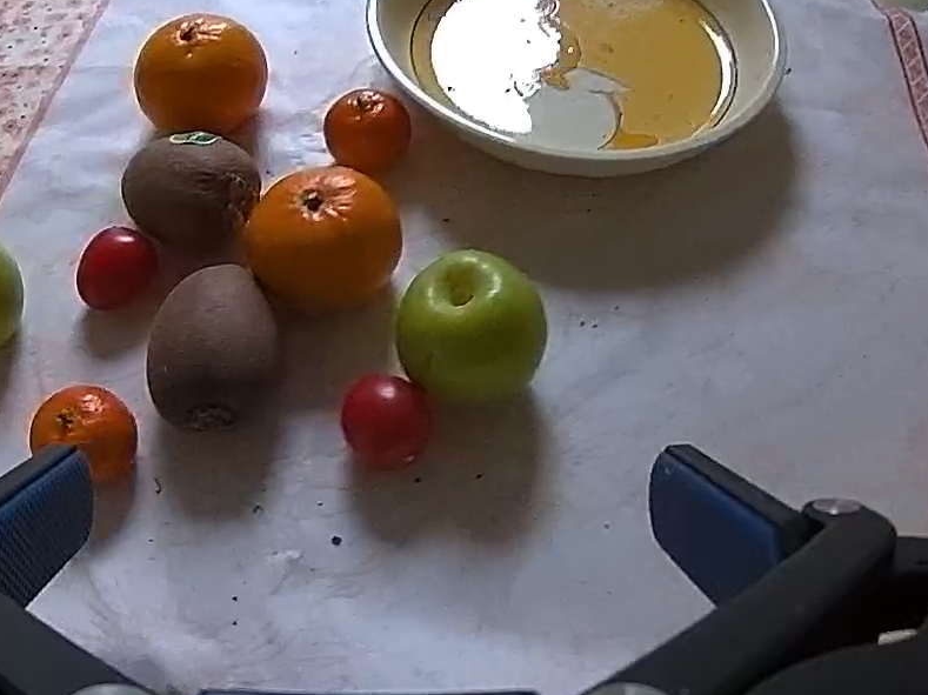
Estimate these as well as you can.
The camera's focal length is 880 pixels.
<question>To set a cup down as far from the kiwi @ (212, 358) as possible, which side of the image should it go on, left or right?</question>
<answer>right</answer>
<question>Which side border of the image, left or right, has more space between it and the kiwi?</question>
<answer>right</answer>
